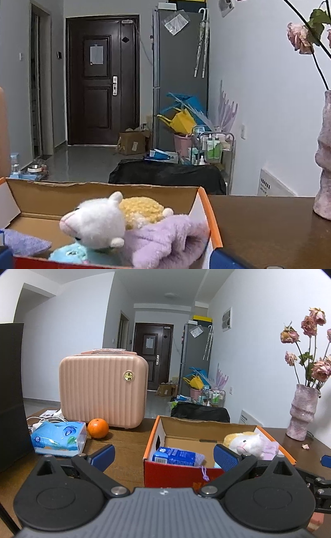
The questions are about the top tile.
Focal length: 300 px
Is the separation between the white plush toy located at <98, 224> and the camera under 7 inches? No
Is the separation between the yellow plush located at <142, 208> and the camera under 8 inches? No
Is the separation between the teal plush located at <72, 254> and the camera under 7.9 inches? No
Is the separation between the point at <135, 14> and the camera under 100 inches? No
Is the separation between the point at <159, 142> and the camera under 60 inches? No
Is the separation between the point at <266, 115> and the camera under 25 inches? No
